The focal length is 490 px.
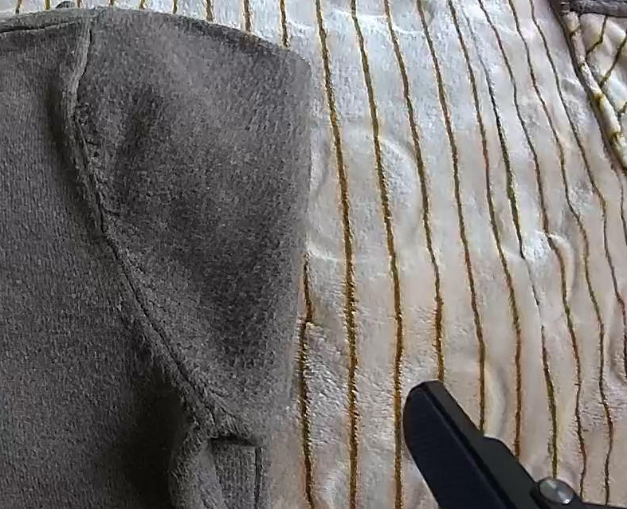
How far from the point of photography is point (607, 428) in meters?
0.20

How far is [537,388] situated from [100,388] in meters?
0.18

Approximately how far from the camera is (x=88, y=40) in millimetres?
183

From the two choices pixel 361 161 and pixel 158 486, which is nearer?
pixel 158 486

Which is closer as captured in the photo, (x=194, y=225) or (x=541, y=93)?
(x=194, y=225)

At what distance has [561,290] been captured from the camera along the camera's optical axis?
211 millimetres

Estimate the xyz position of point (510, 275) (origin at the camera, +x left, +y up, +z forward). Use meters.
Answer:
(-0.090, -0.009, 0.210)

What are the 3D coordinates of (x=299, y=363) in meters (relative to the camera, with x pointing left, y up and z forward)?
(0.005, -0.043, 0.192)

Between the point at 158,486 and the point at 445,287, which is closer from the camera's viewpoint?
the point at 158,486

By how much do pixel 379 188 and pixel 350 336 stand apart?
0.213 feet

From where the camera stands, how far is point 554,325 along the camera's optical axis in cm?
20.7

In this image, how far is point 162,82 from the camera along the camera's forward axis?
0.575 ft

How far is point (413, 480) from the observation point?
7.24 inches

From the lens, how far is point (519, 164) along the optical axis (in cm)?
22.3

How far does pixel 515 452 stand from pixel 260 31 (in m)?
0.23

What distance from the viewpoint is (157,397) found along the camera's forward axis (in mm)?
153

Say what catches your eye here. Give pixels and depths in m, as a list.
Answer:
- striped robe (448, 102): 0.224 m
